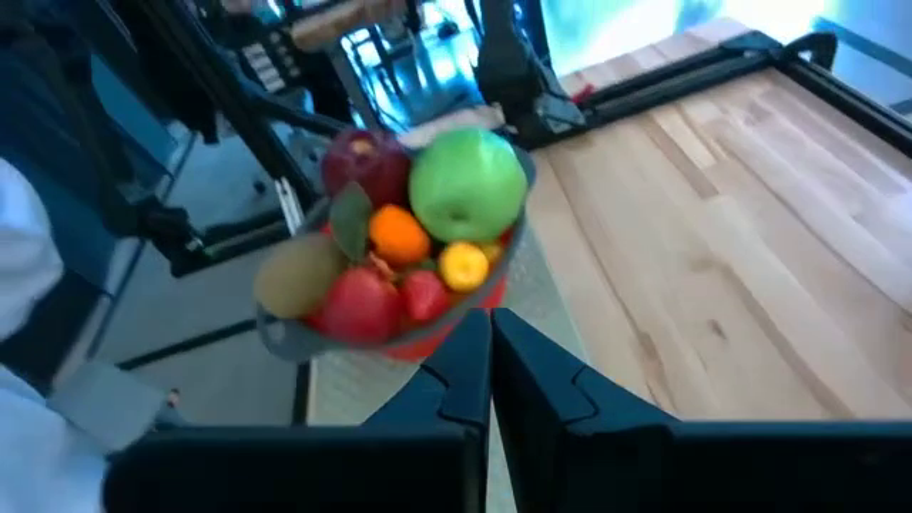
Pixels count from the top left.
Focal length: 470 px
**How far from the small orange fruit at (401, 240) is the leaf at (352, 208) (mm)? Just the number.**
39

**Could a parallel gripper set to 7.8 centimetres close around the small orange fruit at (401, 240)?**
yes

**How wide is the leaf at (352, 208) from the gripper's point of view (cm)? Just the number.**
2.5

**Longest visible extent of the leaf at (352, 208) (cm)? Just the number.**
4.8

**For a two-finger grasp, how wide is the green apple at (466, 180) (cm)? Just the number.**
7.7

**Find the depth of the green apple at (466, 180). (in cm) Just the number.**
28.6

